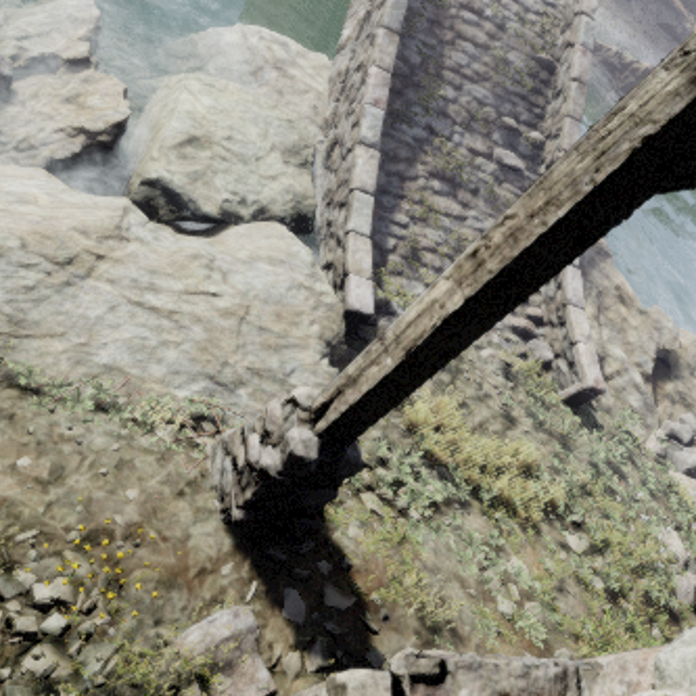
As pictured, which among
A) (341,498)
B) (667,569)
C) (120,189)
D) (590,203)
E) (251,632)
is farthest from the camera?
(120,189)

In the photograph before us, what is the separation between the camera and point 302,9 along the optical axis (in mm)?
14780

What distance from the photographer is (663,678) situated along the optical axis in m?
2.53

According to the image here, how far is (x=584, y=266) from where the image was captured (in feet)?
38.2

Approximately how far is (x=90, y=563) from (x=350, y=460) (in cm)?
171

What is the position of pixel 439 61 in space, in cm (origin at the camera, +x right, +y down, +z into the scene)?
(155, -483, 1062)

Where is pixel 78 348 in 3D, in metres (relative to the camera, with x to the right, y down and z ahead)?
(-2.31, -0.04, 5.92)

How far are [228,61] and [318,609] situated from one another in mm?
8667

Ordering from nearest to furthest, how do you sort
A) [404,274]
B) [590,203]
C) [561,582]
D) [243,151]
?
[590,203]
[561,582]
[243,151]
[404,274]

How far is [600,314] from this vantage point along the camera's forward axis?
1158cm

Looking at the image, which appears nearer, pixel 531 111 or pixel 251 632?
pixel 251 632

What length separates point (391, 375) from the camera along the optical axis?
13.0ft

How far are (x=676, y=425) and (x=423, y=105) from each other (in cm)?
671

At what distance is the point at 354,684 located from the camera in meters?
3.99

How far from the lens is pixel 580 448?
8.86m

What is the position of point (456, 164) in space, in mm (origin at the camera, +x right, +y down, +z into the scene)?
(1775, -3018, 10499)

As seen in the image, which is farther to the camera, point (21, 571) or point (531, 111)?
point (531, 111)

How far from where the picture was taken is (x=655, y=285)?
17.0 m

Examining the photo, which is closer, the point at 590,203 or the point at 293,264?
the point at 590,203

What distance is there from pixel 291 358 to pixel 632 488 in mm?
4749

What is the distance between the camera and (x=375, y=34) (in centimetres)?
975

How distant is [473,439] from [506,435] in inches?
35.1

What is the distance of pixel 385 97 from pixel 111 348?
550cm
